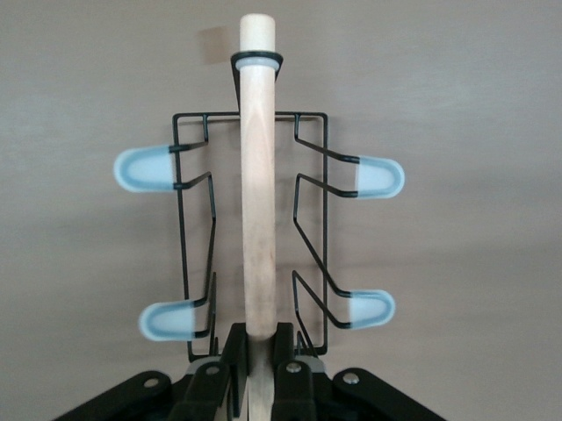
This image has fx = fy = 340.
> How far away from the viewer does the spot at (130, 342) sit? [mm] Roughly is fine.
approximately 344mm
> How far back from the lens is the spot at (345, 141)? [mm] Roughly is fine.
approximately 312mm
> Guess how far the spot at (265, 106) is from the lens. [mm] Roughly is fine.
approximately 131mm
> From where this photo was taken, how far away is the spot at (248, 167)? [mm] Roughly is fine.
approximately 135mm
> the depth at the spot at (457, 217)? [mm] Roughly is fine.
approximately 324mm
